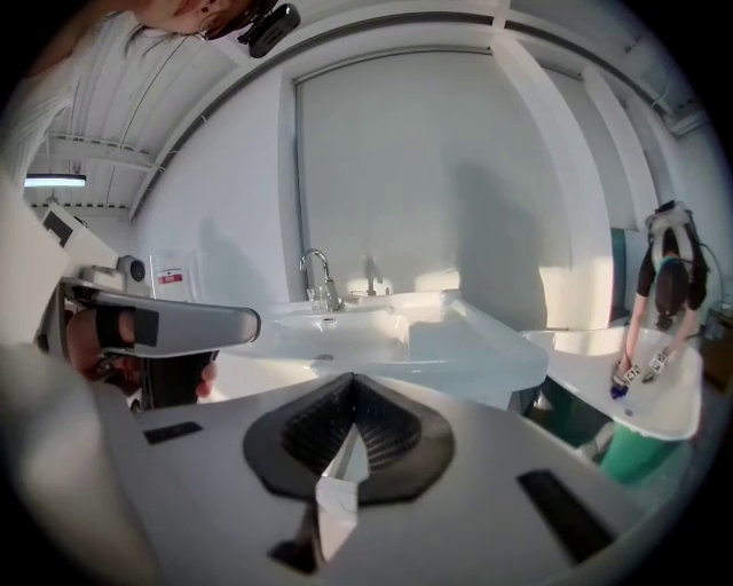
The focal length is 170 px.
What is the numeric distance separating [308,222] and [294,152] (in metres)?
0.473

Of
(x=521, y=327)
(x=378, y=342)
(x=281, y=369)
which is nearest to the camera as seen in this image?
(x=281, y=369)

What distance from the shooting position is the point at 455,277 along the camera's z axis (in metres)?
0.747

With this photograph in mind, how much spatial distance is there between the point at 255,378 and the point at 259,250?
2.411ft

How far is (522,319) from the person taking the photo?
2.253 ft

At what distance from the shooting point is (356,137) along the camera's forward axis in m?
0.752

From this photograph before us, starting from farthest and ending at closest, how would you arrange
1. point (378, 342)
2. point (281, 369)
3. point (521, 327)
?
1. point (521, 327)
2. point (378, 342)
3. point (281, 369)

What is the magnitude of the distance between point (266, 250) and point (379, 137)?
32.77 inches

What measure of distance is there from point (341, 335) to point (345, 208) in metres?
0.615

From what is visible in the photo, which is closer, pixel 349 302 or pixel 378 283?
pixel 349 302

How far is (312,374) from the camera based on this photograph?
0.818ft

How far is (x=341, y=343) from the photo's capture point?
618 mm

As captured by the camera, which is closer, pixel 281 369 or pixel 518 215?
pixel 281 369

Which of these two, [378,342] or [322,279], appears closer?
[378,342]

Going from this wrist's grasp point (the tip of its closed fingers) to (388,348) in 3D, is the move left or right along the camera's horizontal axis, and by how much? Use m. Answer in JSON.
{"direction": "right", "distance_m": 0.093}

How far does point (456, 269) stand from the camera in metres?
0.741

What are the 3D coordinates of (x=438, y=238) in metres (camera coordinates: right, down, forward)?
(0.347, -0.247, 0.744)

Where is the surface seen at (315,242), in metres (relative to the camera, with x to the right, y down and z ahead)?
(-0.250, -0.266, 0.884)

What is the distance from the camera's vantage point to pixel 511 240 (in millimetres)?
657

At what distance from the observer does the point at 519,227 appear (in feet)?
2.089

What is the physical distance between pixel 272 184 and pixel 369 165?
505mm

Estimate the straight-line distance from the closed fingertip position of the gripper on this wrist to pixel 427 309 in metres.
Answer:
0.544

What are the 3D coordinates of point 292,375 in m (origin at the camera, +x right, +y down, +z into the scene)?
(-0.116, 0.139, 0.259)

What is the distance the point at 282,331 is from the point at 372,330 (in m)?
0.386

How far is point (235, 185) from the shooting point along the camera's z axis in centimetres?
80.0

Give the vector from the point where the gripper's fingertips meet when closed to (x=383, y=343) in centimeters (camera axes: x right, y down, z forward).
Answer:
(7.7, 12.5, 47.0)

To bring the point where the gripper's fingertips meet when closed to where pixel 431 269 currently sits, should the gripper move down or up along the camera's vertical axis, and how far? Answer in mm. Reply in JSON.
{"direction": "up", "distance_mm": 158}
